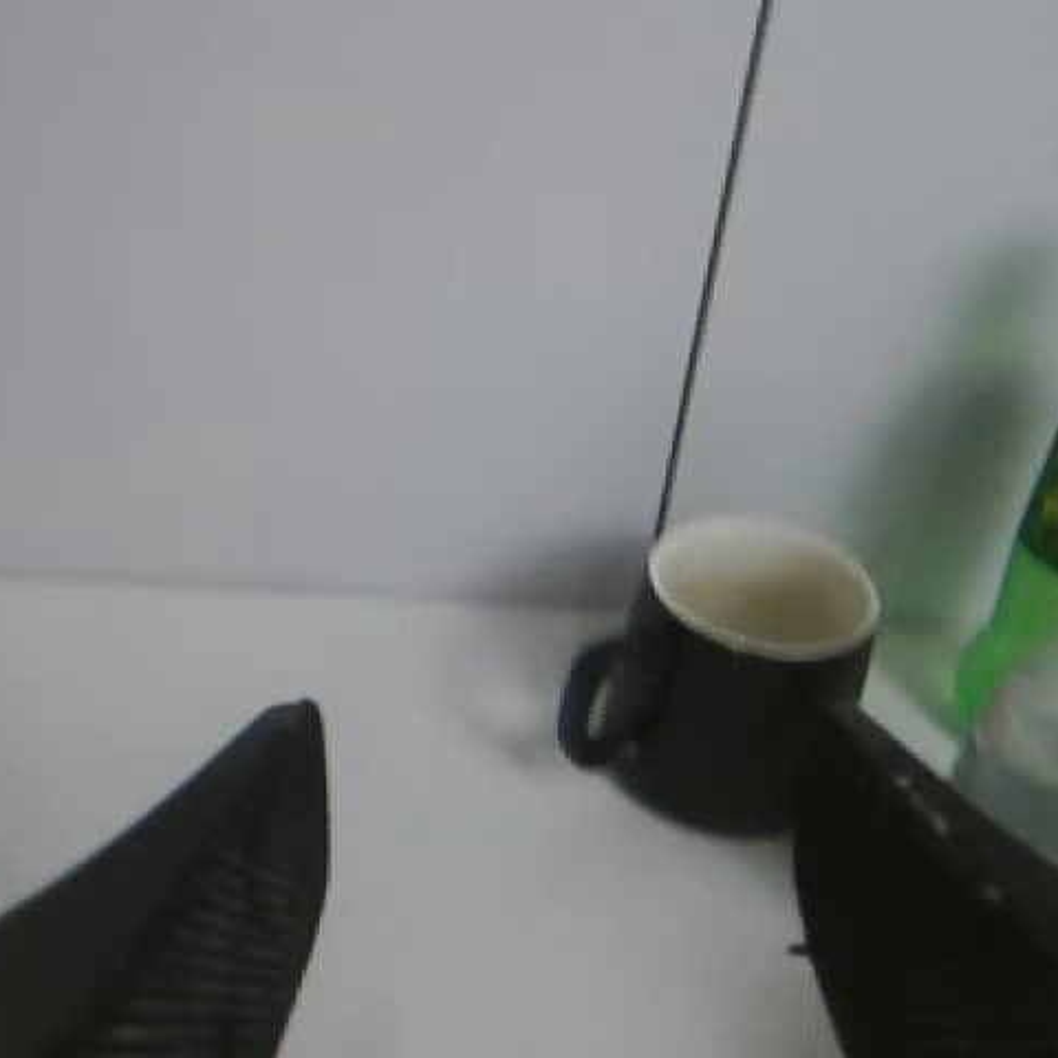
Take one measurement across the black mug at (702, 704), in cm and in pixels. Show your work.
Real size ≈ 11.5 cm
Endpoints: (648, 806), (797, 526)
Size in pixels = √((797 - 648)² + (806 - 526)²) = 317 px
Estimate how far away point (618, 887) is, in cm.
35.4
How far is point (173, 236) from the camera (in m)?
0.388
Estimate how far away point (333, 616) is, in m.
0.457
